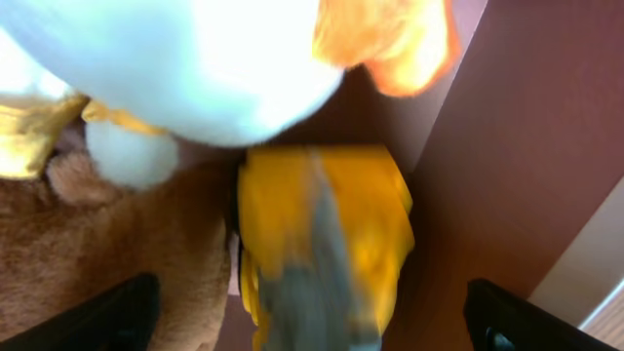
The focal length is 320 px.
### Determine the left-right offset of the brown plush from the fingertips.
6.8 centimeters to the left

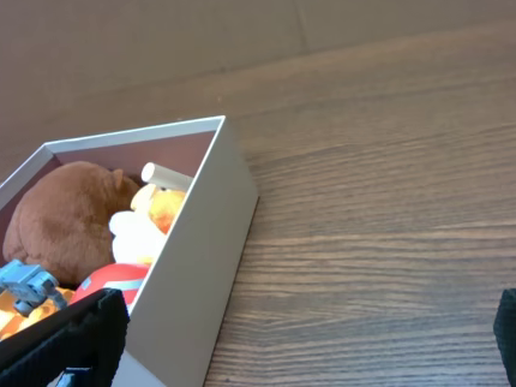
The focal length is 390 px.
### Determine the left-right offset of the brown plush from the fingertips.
19.2 centimeters to the left

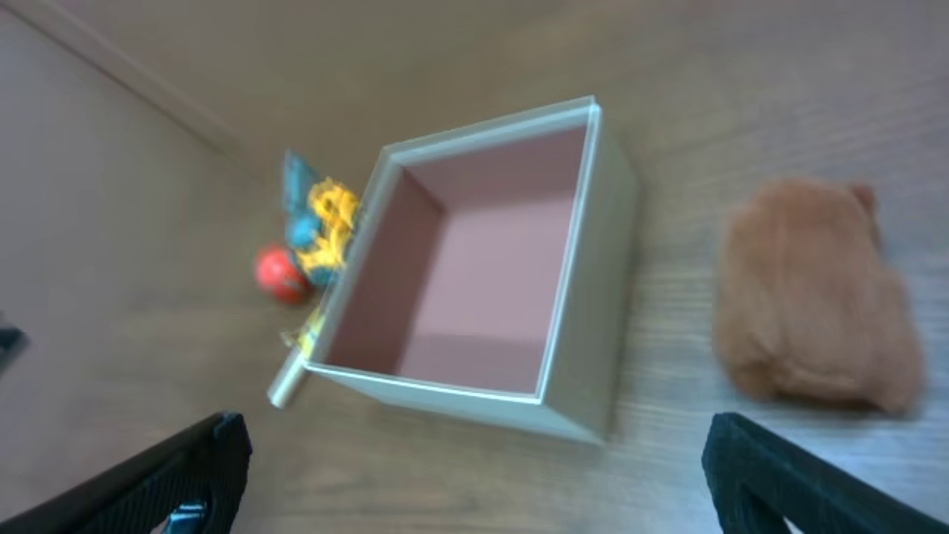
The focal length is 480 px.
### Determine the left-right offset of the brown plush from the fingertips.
14.6 centimeters to the right

